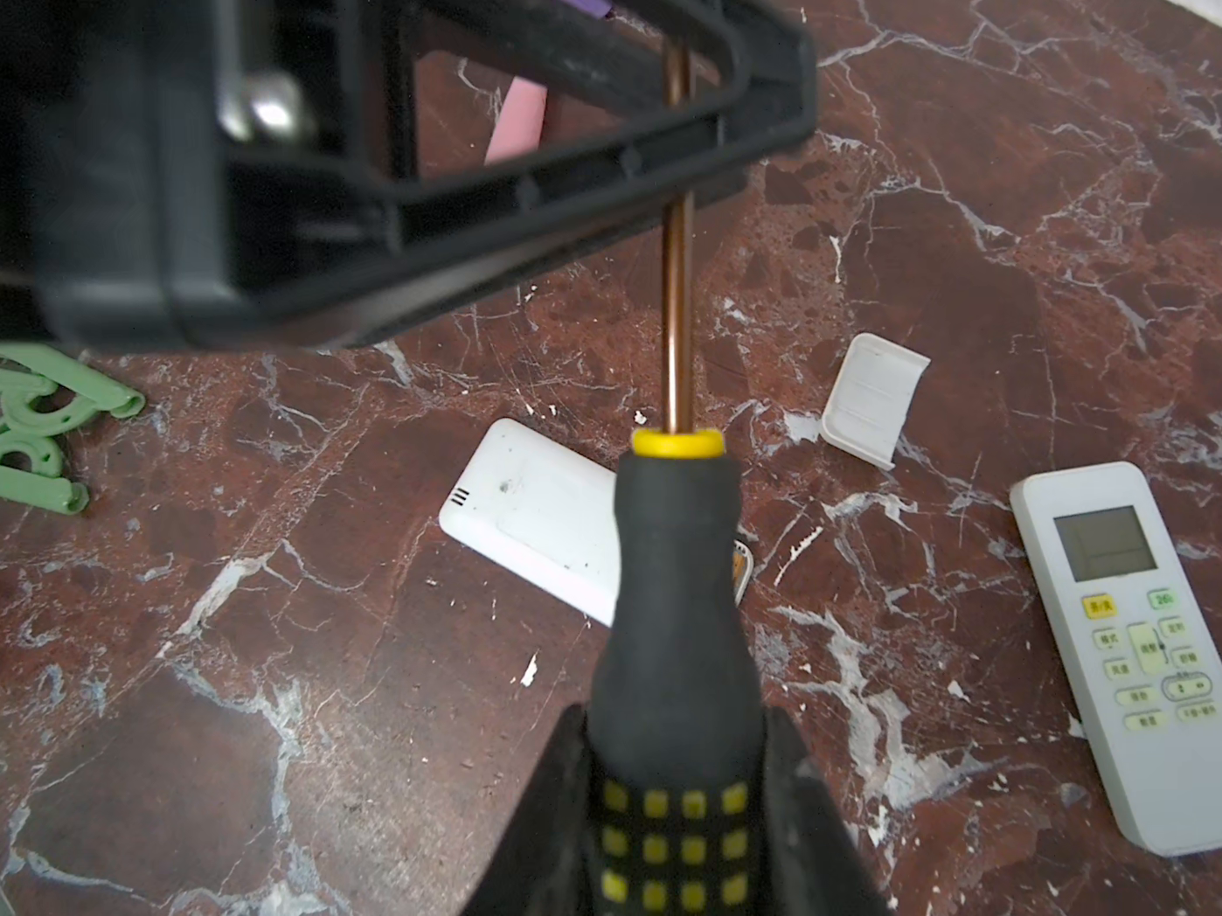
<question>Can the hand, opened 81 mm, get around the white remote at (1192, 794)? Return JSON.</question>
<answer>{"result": true}</answer>
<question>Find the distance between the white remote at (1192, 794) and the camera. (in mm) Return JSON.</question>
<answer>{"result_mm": 215}</answer>
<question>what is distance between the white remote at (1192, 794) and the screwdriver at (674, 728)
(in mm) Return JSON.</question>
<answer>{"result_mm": 257}</answer>
